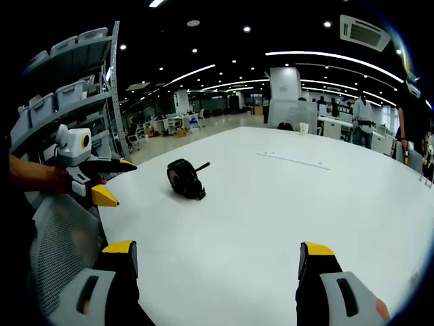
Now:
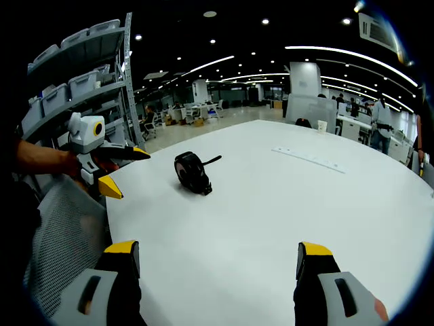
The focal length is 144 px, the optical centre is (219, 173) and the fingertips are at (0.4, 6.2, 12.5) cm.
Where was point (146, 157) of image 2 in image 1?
[134, 169]
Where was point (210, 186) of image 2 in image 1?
[203, 191]
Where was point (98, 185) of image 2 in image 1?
[91, 195]
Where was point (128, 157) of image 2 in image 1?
[115, 169]
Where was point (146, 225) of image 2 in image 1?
[143, 231]
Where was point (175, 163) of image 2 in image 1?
[167, 170]
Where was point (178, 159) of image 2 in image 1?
[171, 167]
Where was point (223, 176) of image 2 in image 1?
[215, 182]
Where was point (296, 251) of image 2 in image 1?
[297, 251]
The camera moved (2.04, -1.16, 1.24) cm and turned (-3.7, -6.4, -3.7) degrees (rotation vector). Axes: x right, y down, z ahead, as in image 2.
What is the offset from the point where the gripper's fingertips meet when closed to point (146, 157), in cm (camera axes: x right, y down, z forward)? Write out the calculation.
In image 1: (134, 169)
Lens distortion: too large to triangulate
Estimated depth ≈ 27.7 cm
Right of the camera ≈ -15.4 cm
Down from the camera ≈ -3.4 cm
From the fingertips = (right, down, depth) - fingertips = (-15.4, -3.4, 27.7) - (0.4, 6.2, 12.5) = (-15.8, -9.6, 15.2) cm
Is that point where the fingertips would close? no
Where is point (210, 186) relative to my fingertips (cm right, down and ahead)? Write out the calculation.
In image 1: (203, 191)
Lens distortion: small
With the camera's turn undone = (203, 191) rotated by (3.7, 6.4, 3.7) degrees = (218, 181)
Shift in x = 218 - 210 = 8 px, too small to triangulate
Estimated depth ≈ 33.1 cm
Right of the camera = (x - centre x) * depth / focal length = (210 - 219) * 33.1 / 144 = -2.1 cm
Down from the camera = (y - centre y) * depth / focal length = (186 - 173) * 33.1 / 144 = 3.0 cm
From the fingertips = (right, down, depth) - fingertips = (-2.1, 3.0, 33.1) - (0.4, 6.2, 12.5) = (-2.5, -3.2, 20.6) cm
Is that point where the fingertips would close? no
